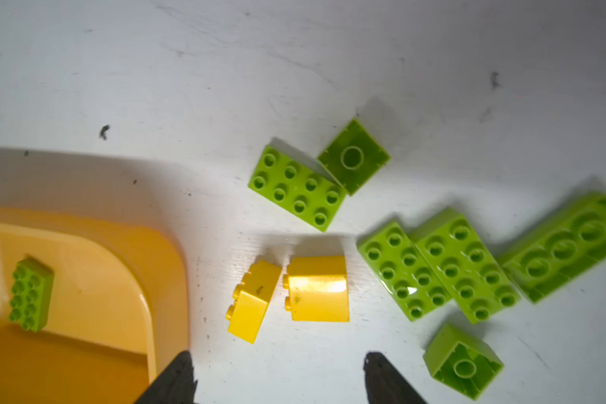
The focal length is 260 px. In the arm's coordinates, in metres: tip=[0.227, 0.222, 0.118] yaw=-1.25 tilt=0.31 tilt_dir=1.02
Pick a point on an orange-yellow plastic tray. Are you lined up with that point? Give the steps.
Orange-yellow plastic tray: at (55, 382)
Going straight down, the gripper lands at: (300, 260)
Offset right in the picture ≈ -0.211 m
Offset up in the picture ≈ -0.118 m
Picture right, in the arm's axes = (cos(yaw), sin(yaw)) = (cos(-1.25), sin(-1.25)) = (0.315, -0.949)
Picture up, in the arm's axes = (-sin(yaw), cos(yaw)) = (0.949, 0.315)
Move = offset right · picture right + offset up · picture up = -0.211 · (0.315, -0.949) + (-0.118) · (0.949, 0.315) = (-0.178, 0.163) m
Target = tip + move = (0.227, 0.222) + (-0.178, 0.163) = (0.049, 0.385) m
Distance to move = √((-0.178)² + 0.163²) = 0.241 m
Lined up (within 0.02 m)? 0.241 ≥ 0.02, so no
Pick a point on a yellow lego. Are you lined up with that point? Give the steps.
Yellow lego: at (314, 279)
Going straight down, the gripper lands at: (300, 260)
Offset right in the picture ≈ 0.010 m
Offset up in the picture ≈ -0.007 m
Picture right, in the arm's axes = (cos(yaw), sin(yaw)) = (cos(-1.25), sin(-1.25)) = (0.315, -0.949)
Picture up, in the arm's axes = (-sin(yaw), cos(yaw)) = (0.949, 0.315)
Move = offset right · picture right + offset up · picture up = 0.010 · (0.315, -0.949) + (-0.007) · (0.949, 0.315) = (-0.003, -0.012) m
Target = tip + move = (0.227, 0.222) + (-0.003, -0.012) = (0.224, 0.210) m
Distance to move = √((-0.003)² + (-0.012)²) = 0.012 m
Lined up (within 0.02 m)? 0.012 < 0.02, so yes
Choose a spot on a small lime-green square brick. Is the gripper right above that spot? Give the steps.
Small lime-green square brick: at (32, 274)
Going straight down, the gripper lands at: (300, 260)
Offset right in the picture ≈ -0.249 m
Offset up in the picture ≈ -0.036 m
Picture right, in the arm's axes = (cos(yaw), sin(yaw)) = (cos(-1.25), sin(-1.25)) = (0.315, -0.949)
Picture up, in the arm's axes = (-sin(yaw), cos(yaw)) = (0.949, 0.315)
Move = offset right · picture right + offset up · picture up = -0.249 · (0.315, -0.949) + (-0.036) · (0.949, 0.315) = (-0.113, 0.225) m
Target = tip + move = (0.227, 0.222) + (-0.113, 0.225) = (0.114, 0.447) m
Distance to move = √((-0.113)² + 0.225²) = 0.252 m
Lined up (within 0.02 m)? 0.252 ≥ 0.02, so no
